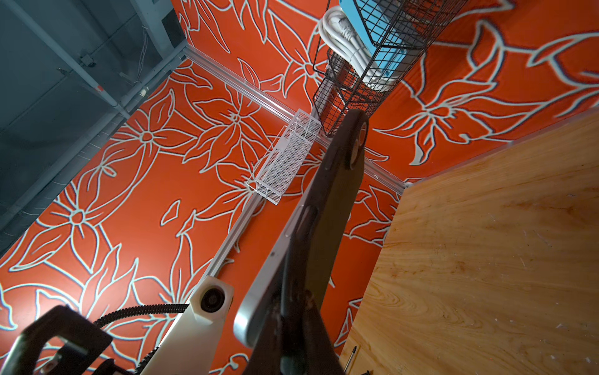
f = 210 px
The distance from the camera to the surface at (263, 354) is 2.4 in.
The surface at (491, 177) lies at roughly 16.4 in from the camera.
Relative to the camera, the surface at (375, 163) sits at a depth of 30.0 in.
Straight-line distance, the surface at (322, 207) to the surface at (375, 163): 28.3 in.
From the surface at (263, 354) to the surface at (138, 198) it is 30.1 in.
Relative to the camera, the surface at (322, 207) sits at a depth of 4.2 in.
